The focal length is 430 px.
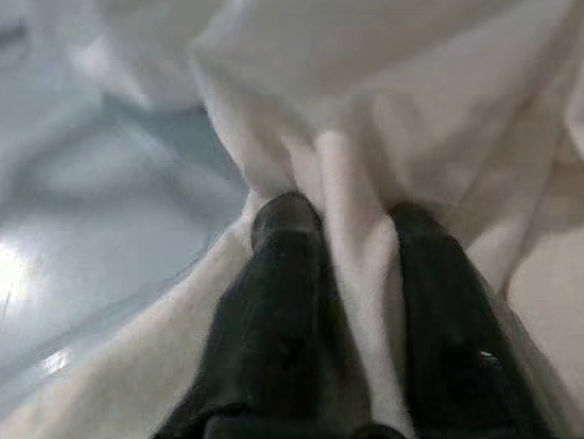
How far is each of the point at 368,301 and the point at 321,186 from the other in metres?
0.026

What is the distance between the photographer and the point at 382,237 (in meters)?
0.074

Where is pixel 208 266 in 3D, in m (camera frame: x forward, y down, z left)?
(0.093, 0.010, 0.018)

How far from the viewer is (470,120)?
3.25 inches

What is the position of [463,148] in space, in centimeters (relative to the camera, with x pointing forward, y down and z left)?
(8.5, -1.4, -3.4)

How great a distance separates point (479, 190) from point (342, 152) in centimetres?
3.2

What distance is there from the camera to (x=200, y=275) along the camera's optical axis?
0.300 feet

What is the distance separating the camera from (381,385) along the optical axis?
0.061m

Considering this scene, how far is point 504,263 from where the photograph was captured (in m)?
0.094

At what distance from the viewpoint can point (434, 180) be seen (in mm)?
88

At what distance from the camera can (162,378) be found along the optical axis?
79mm

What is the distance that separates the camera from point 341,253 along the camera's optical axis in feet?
0.233

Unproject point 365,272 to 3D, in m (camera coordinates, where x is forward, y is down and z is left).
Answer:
(0.069, 0.008, -0.012)

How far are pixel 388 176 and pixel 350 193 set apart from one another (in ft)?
0.049

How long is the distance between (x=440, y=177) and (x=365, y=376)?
4.5 cm

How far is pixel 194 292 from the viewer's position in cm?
8.9
